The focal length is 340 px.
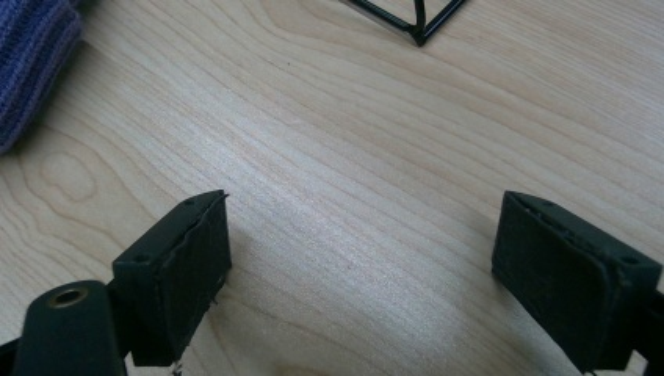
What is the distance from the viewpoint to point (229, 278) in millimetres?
99

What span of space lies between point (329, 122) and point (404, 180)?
3.3 cm

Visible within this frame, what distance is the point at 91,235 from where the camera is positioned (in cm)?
10.5

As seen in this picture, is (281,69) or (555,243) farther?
(281,69)

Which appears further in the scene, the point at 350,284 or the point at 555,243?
the point at 350,284

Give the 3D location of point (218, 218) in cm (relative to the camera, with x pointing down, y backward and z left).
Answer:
(0.7, -8.2, 2.7)

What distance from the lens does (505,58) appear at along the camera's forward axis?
13.1 centimetres

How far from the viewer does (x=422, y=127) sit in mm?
119

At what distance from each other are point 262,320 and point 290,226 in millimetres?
28

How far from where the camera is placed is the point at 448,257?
0.101 meters

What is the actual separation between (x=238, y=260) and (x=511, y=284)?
7.6cm

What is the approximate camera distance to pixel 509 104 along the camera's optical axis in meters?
0.122

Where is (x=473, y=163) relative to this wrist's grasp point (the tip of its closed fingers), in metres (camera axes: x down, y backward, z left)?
(-0.015, -0.001, -0.039)

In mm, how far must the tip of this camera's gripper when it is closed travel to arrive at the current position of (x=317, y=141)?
27

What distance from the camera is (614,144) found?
0.115 metres

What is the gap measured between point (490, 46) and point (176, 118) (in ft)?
0.404

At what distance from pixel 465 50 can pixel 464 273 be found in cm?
8.7

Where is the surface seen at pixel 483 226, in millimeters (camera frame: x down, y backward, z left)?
(12, -104, -47)

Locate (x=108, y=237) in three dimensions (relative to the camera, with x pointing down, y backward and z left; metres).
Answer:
(0.015, -0.105, 0.069)

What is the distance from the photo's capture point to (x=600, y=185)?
10.9cm

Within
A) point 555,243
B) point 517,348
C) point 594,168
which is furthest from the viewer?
point 594,168

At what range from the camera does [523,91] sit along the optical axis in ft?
0.409

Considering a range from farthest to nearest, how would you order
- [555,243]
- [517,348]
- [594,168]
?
[594,168] → [517,348] → [555,243]

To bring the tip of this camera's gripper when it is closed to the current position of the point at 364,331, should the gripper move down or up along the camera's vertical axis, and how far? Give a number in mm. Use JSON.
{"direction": "down", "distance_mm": 33}

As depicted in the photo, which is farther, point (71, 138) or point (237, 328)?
point (71, 138)

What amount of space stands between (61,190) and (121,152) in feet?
0.071

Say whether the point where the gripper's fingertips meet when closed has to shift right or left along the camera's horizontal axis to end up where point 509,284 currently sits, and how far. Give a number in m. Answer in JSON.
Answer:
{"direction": "right", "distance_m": 0.038}
